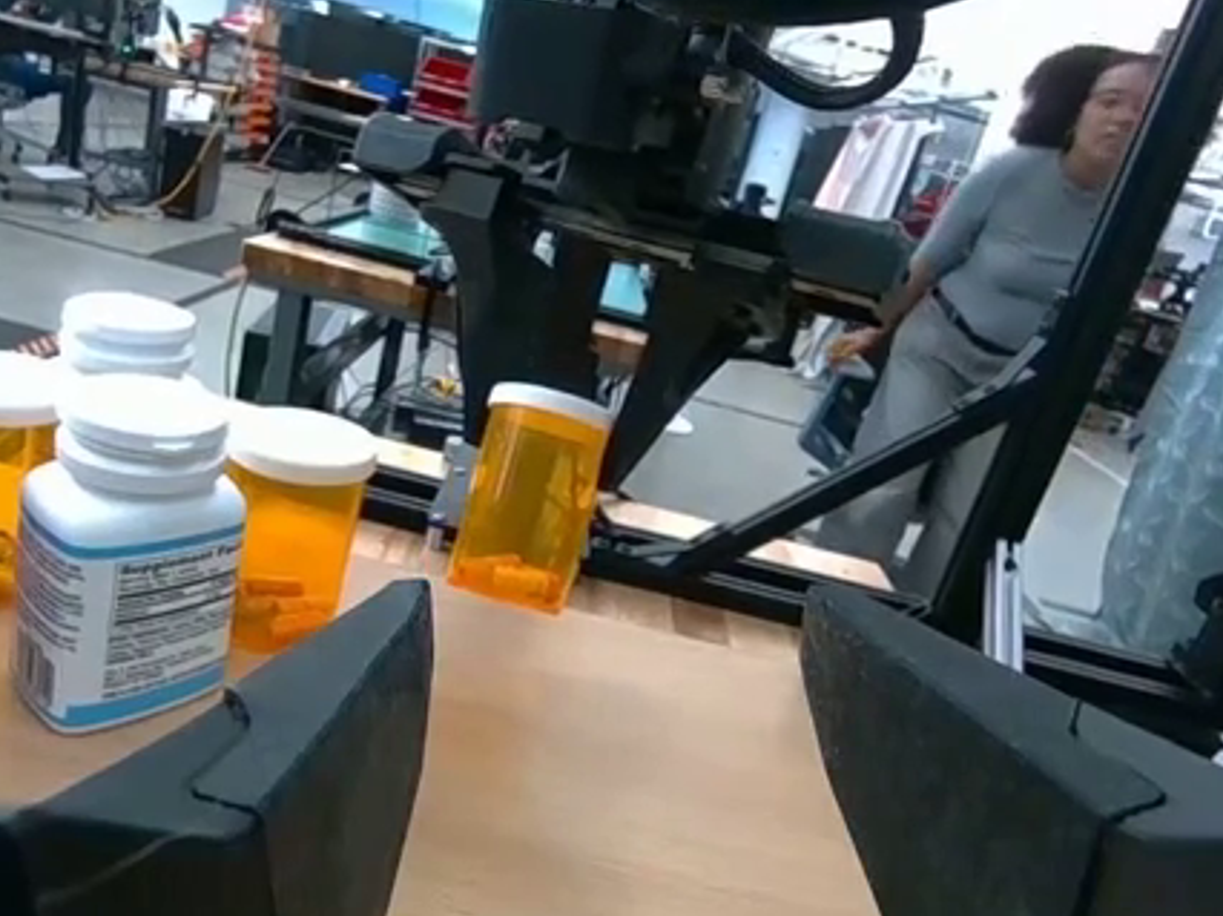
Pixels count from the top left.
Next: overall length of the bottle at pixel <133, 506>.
3.6 inches.
